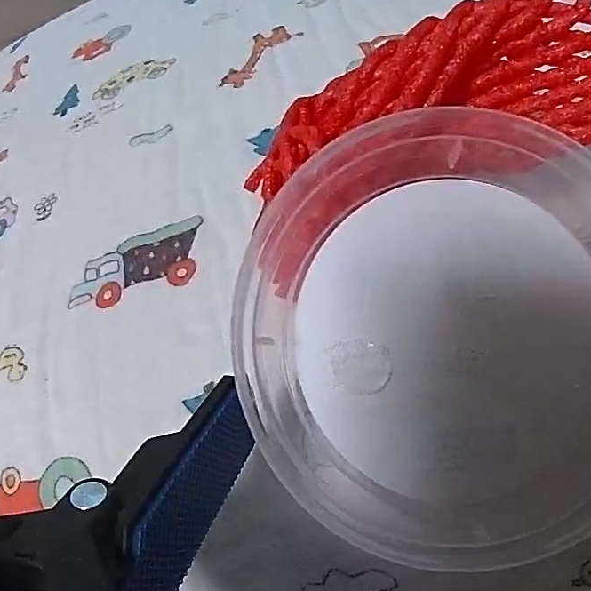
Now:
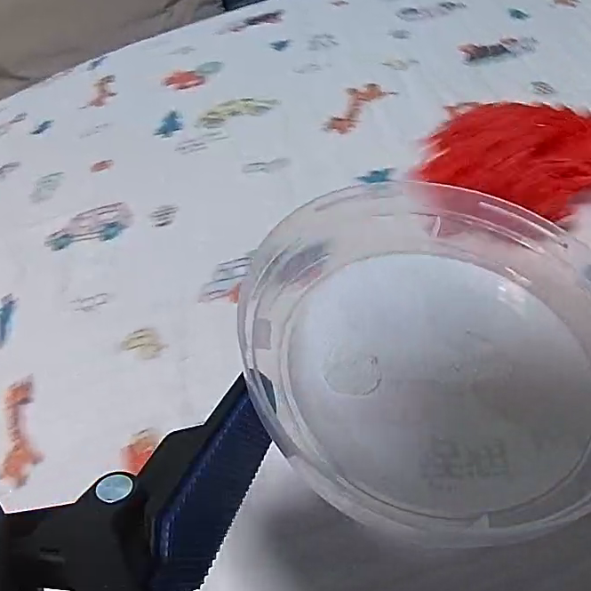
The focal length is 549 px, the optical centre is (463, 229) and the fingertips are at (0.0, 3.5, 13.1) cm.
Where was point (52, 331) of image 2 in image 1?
out of view
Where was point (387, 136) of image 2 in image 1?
[286, 85]
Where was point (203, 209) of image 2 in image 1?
[82, 195]
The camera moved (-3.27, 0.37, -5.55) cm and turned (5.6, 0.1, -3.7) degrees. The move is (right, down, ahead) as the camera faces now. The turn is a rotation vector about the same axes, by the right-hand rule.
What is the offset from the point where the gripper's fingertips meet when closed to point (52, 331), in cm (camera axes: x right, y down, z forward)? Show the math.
Same point in image 1: out of view, so can't triangulate
Estimated depth ≈ 19.2 cm
Right of the camera ≈ -18.4 cm
Down from the camera ≈ 4.6 cm
From the fingertips = (right, down, depth) − fingertips = (-18.4, 4.6, 19.2) − (0.0, 3.5, 13.1) = (-18.4, 1.1, 6.1) cm
Is that point where the fingertips would close? no
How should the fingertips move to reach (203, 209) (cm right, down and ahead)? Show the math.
Same point in image 1: (82, 195)
Lens distortion: too large to triangulate
Estimated depth ≈ 24.5 cm
Right of the camera ≈ -12.6 cm
Down from the camera ≈ -1.0 cm
From the fingertips = (right, down, depth) − fingertips = (-12.6, -1.0, 24.5) − (0.0, 3.5, 13.1) = (-12.6, -4.5, 11.4) cm
Is that point where the fingertips would close? no
